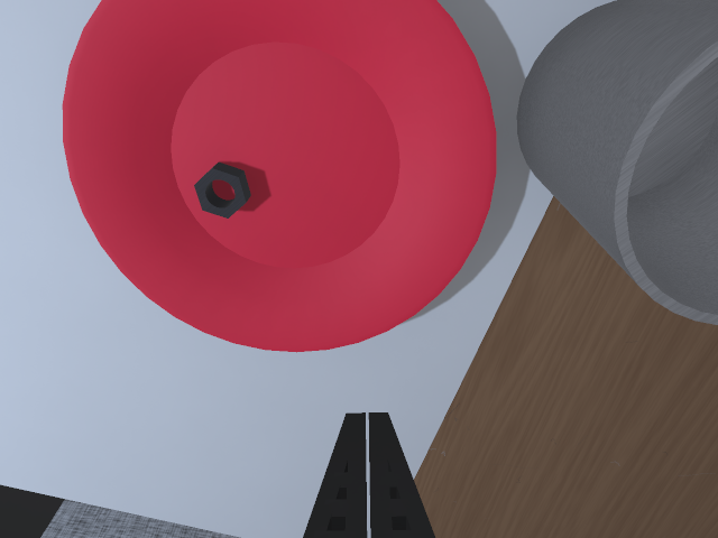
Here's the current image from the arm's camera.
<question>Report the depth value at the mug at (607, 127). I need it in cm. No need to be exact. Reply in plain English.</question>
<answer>From where the picture was taken, the mug at (607, 127) is about 13 centimeters away.</answer>
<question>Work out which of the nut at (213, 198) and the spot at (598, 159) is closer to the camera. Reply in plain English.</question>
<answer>Comparing how far the nut at (213, 198) and the spot at (598, 159) are from the camera, the nearer is the spot at (598, 159).</answer>
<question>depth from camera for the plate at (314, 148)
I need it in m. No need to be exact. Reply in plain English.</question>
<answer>The camera sees the plate at (314, 148) at a depth of 0.22 meters.</answer>
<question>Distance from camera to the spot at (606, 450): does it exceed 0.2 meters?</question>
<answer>yes</answer>
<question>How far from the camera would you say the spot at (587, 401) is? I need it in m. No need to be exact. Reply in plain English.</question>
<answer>Measured from the camera, the spot at (587, 401) is 0.28 meters away.</answer>
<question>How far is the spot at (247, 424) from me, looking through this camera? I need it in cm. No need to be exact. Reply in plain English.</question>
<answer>The camera is separated from the spot at (247, 424) by 29 centimeters.</answer>
